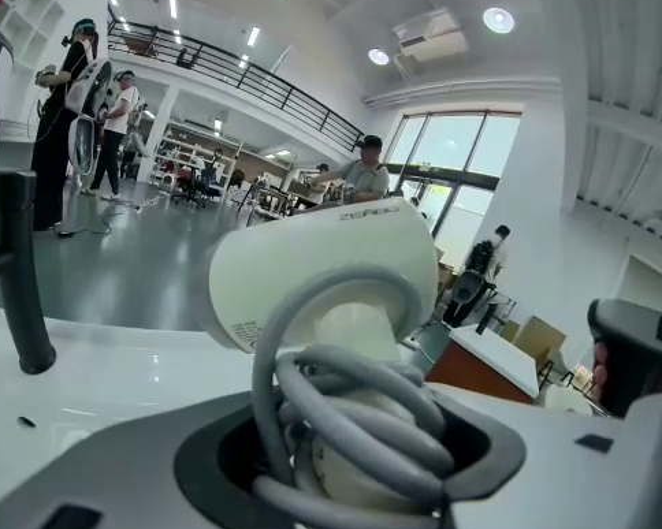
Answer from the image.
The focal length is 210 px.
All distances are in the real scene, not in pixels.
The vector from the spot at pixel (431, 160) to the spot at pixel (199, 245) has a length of 503 cm.
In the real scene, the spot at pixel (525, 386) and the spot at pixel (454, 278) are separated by 296 cm, point to point.
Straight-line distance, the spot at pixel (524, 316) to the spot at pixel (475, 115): 448 cm.
